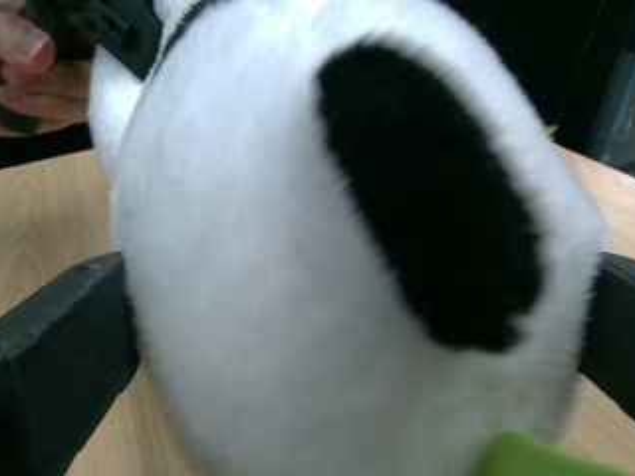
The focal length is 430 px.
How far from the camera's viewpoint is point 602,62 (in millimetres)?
1212

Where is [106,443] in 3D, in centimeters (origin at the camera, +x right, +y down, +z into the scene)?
(-9.7, 9.4, 19.7)

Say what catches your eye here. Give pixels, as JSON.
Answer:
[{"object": "green scrap", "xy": [536, 457]}]

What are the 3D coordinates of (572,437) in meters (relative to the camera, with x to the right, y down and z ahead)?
(0.113, 0.088, 0.189)

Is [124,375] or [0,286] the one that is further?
[0,286]

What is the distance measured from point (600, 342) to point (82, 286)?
0.291 feet

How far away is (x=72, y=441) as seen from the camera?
0.066m

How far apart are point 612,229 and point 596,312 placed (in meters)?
0.287

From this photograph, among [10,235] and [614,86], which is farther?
[614,86]

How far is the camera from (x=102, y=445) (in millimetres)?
197

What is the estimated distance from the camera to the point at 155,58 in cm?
17.0

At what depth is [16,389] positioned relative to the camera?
5.4cm

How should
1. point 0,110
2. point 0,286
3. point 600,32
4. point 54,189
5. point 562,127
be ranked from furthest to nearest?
1. point 562,127
2. point 600,32
3. point 54,189
4. point 0,286
5. point 0,110

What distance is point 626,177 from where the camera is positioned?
368mm

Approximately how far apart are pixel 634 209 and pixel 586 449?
22.2 centimetres

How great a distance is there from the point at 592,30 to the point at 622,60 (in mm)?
118

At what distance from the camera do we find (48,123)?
264 mm

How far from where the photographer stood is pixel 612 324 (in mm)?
71
